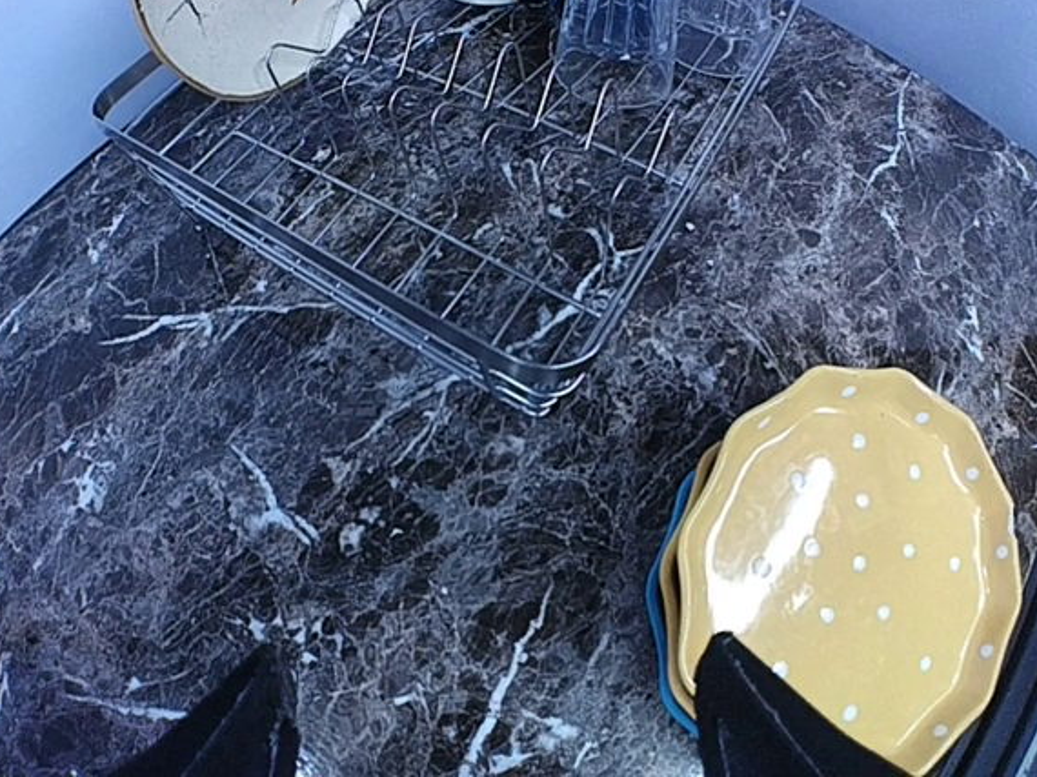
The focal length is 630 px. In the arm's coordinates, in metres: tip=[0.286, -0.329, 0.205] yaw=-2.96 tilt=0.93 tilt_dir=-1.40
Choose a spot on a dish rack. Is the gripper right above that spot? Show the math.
Dish rack: at (475, 204)
Where the gripper would land: (495, 665)
Error right in the image ≈ -0.007 m
Error up in the image ≈ 0.263 m
Image right, in the arm's axes = (cos(yaw), sin(yaw)) = (cos(-2.96), sin(-2.96)) = (-0.984, -0.181)
Image up, in the arm's axes = (-sin(yaw), cos(yaw)) = (0.181, -0.984)
Move = error right · image right + error up · image up = -0.007 · (-0.984, -0.181) + 0.263 · (0.181, -0.984) = (0.054, -0.258) m
Target = tip + move = (0.286, -0.329) + (0.054, -0.258) = (0.340, -0.587) m
Distance to move = √(0.054² + (-0.258)²) = 0.264 m
Lined up (within 0.02 m)? 0.264 ≥ 0.02, so no
